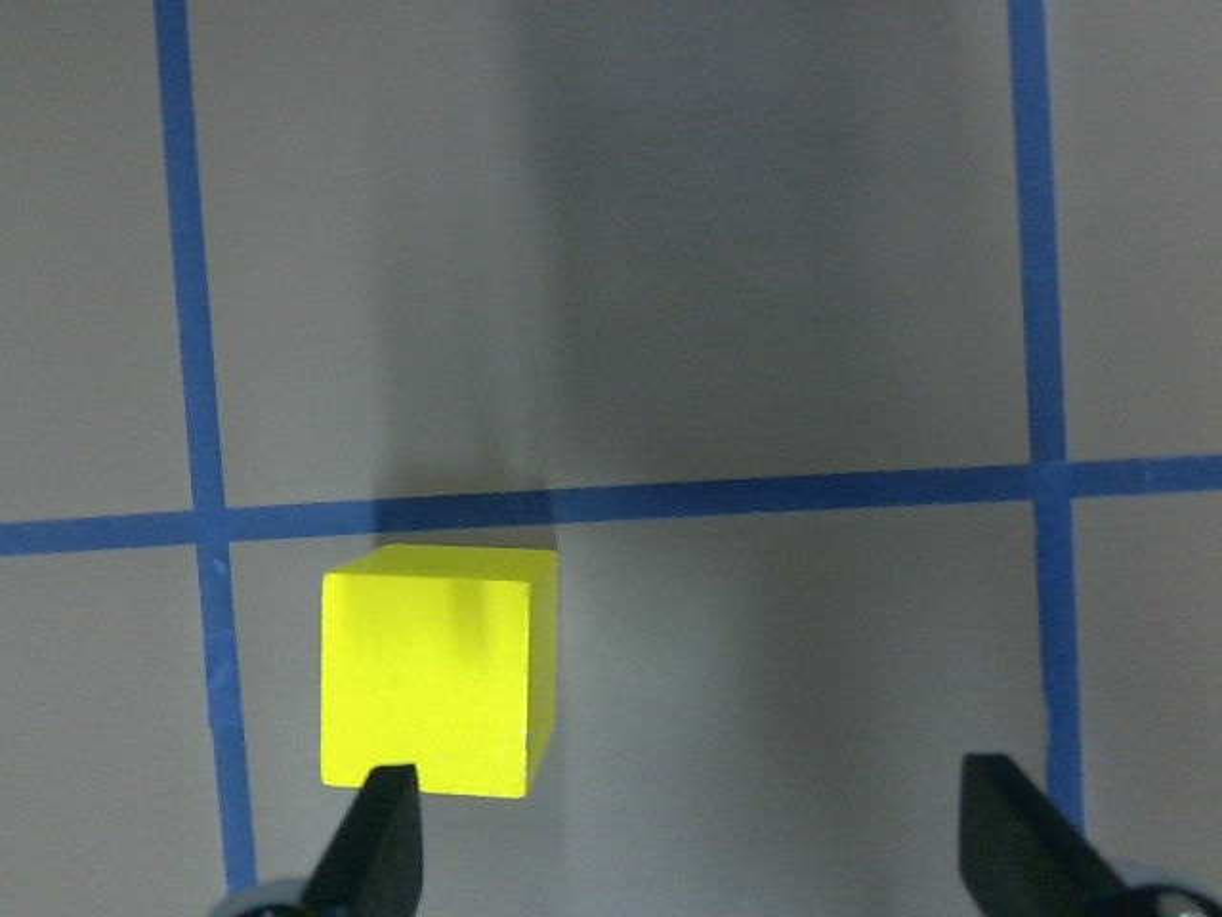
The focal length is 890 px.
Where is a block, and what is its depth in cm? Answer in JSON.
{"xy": [440, 635], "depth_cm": 20.5}
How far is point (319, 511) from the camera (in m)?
0.256
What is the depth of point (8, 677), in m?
0.264
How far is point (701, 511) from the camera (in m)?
0.249
